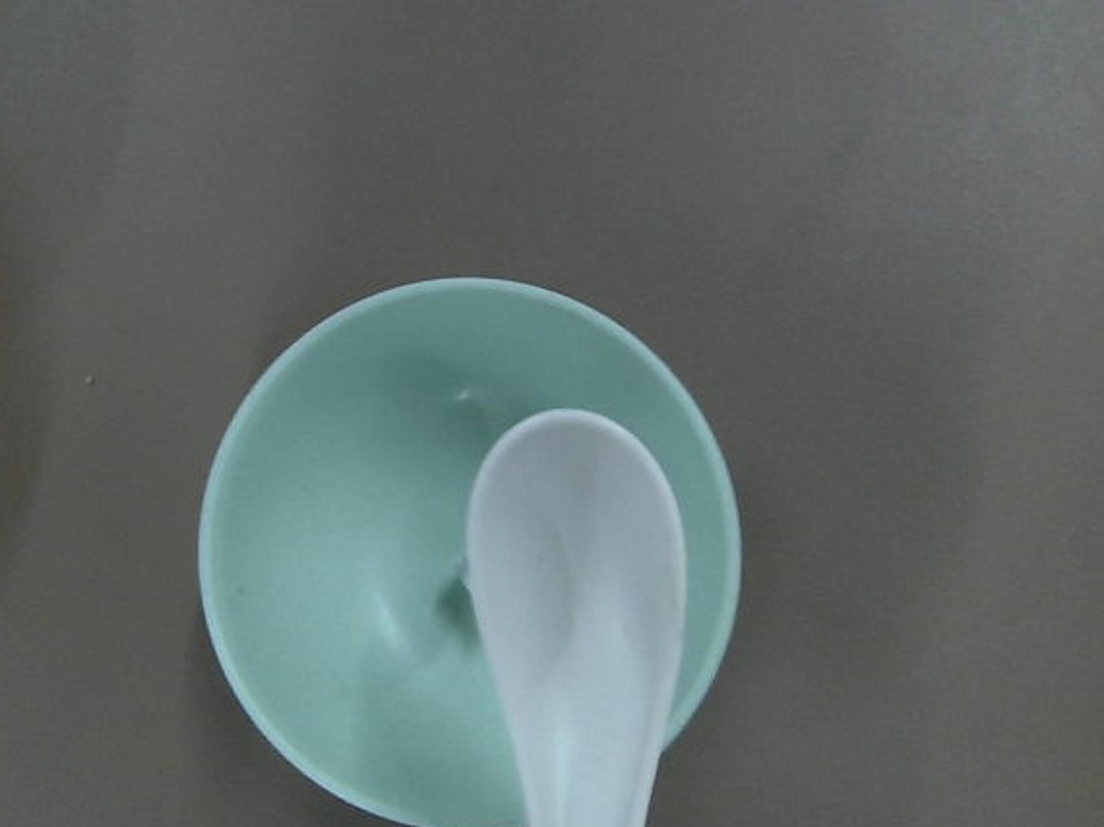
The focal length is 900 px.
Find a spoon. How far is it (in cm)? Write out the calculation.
Pixel: (574, 514)
Endpoints: (492, 670), (676, 670)
Span in pixels = 676 - 492 = 184 px
Physical span ≈ 3.4 cm
Depth = focal length · physical span / span in pixels = 900 · 3.4 / 184 = 16.6 cm
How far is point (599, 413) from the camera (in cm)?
23.8
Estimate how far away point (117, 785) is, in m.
0.284
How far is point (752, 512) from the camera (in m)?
0.262
